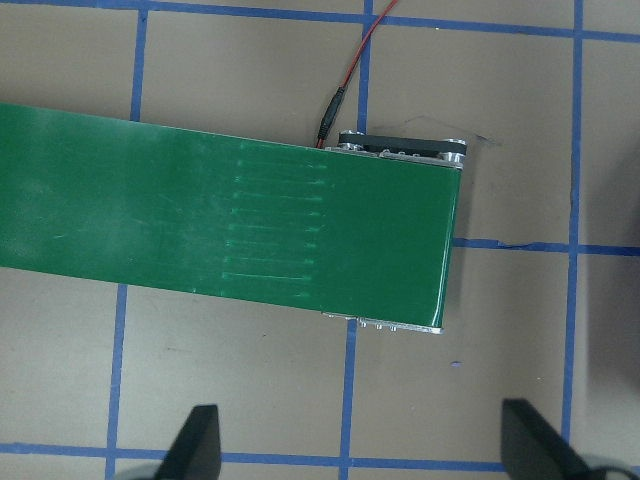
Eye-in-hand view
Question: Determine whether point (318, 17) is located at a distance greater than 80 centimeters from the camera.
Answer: no

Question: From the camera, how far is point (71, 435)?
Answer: 48.3 centimeters

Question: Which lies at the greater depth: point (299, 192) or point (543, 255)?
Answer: point (543, 255)

